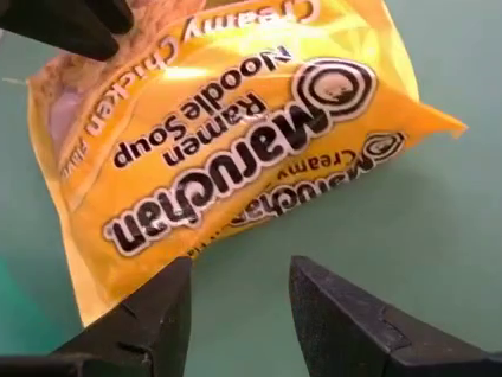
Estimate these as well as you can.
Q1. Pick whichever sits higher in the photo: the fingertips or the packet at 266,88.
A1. the packet at 266,88

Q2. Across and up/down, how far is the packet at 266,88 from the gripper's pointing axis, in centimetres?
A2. right: 0.6cm, up: 5.0cm

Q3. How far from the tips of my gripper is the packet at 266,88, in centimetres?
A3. 5.8cm

